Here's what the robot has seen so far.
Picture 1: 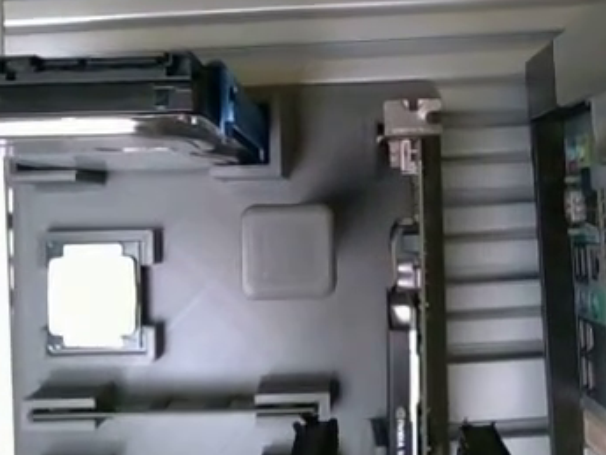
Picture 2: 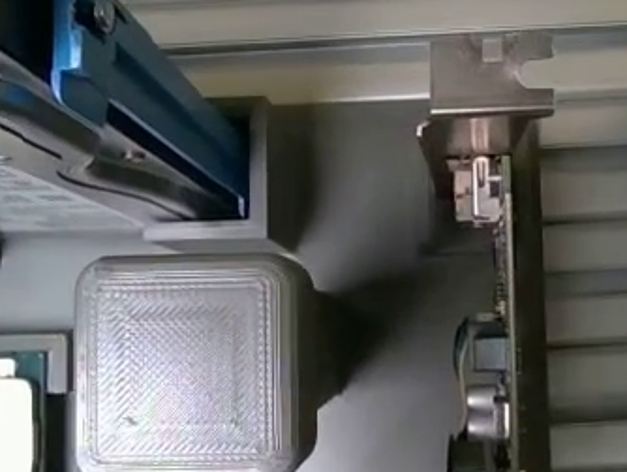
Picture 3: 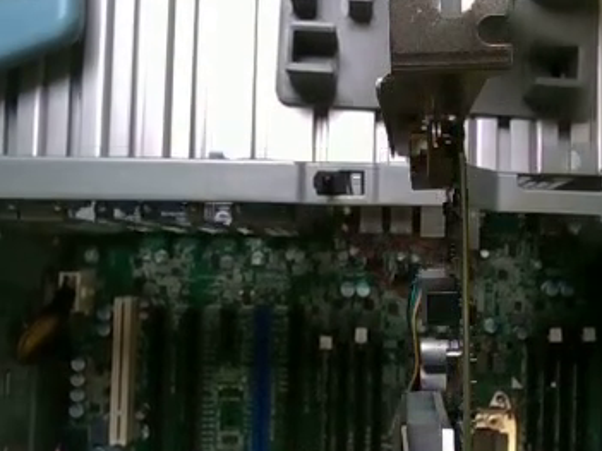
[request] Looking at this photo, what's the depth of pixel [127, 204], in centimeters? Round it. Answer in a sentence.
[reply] Pixel [127, 204] sits 31 centimeters from the camera.
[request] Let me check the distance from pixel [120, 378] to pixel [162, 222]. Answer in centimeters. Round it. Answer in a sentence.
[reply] Going straight from pixel [120, 378] to pixel [162, 222] covers 12 centimeters.
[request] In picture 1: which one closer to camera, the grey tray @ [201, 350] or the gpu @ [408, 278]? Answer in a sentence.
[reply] The grey tray @ [201, 350] and the gpu @ [408, 278] differ in depth, and the closer of them is the gpu.
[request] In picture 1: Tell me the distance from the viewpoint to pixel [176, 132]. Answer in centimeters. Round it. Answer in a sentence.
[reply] Pixel [176, 132] has a depth from the camera of 22 centimeters.
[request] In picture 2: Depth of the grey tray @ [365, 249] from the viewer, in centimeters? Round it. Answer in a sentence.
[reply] The estimated depth of the grey tray @ [365, 249] from the camera is 23 centimeters.
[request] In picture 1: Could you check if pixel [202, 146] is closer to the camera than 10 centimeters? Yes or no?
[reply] no
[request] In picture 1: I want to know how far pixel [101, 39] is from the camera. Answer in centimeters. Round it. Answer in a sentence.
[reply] Relative to the camera, pixel [101, 39] sits at a depth of 36 centimeters.
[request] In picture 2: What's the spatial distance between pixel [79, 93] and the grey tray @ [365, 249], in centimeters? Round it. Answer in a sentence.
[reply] Pixel [79, 93] and the grey tray @ [365, 249] sit about 13 centimeters from each other.
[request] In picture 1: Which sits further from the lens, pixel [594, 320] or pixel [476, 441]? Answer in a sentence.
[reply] Out of pixel [476, 441] and pixel [594, 320], the one further from the camera is pixel [594, 320].
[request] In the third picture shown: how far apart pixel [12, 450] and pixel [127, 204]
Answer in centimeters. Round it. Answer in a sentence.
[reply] The segment joining pixel [12, 450] and pixel [127, 204] has a length of 16 centimeters.
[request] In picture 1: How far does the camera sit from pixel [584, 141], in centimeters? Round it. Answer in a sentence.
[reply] By my estimate, pixel [584, 141] is 31 centimeters from the camera.
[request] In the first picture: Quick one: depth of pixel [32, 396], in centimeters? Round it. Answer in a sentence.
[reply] Measured from the camera, pixel [32, 396] is 34 centimeters away.
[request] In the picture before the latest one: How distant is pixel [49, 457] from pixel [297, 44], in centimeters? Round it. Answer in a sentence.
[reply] The distance separating pixel [297, 44] and pixel [49, 457] is roughly 15 centimeters.
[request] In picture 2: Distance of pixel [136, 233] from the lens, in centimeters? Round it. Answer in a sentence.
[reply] The range from the camera to pixel [136, 233] is 23 centimeters.
